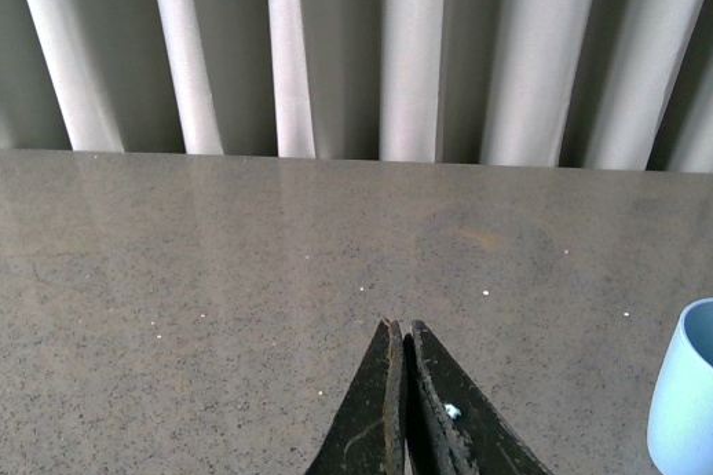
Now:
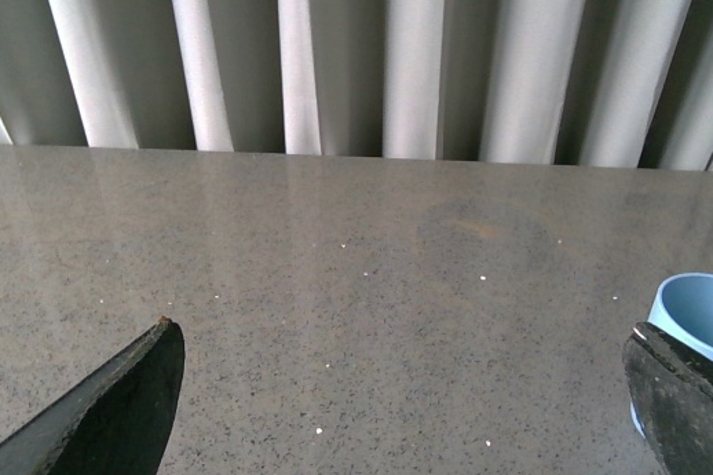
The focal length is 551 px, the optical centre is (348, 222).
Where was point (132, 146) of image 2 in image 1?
[118, 150]
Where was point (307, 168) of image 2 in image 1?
[300, 173]
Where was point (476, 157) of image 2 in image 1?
[478, 159]
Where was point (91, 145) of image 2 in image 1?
[75, 148]
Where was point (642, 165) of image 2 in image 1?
[650, 168]
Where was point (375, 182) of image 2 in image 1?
[371, 187]
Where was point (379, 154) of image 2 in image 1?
[375, 157]
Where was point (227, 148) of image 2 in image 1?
[217, 151]
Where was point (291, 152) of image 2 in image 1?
[283, 155]
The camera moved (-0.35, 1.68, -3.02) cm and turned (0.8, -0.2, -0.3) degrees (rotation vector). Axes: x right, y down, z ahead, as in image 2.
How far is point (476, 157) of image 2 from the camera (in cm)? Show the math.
In image 1: (478, 159)
Lens distortion: small
Without the rotation = (478, 159) rotated by (-0.8, 0.2, 0.3) degrees = (480, 167)
Shift in y = 167 - 157 = 10 px
Pixels from centre = 167 - 222 = -55 px
Depth = (focal length * move down - pixels from centre * move ahead) / shift = (551 * 1.68 - (-55) * (-3.02)) / 10 = (925.68 - 166.1) / 10 = 759.58 / 10 = 76.0 cm
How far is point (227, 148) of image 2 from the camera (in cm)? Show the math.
In image 1: (217, 151)
Lens distortion: small
Without the rotation = (217, 151) rotated by (-0.8, 0.2, 0.3) degrees = (220, 158)
Shift in y = 158 - 148 = 10 px
Pixels from centre = 158 - 222 = -64 px
Depth = (focal length * move down - pixels from centre * move ahead) / shift = (551 * 1.68 - (-64) * (-3.02)) / 10 = (925.68 - 193.28) / 10 = 732.4 / 10 = 73.2 cm
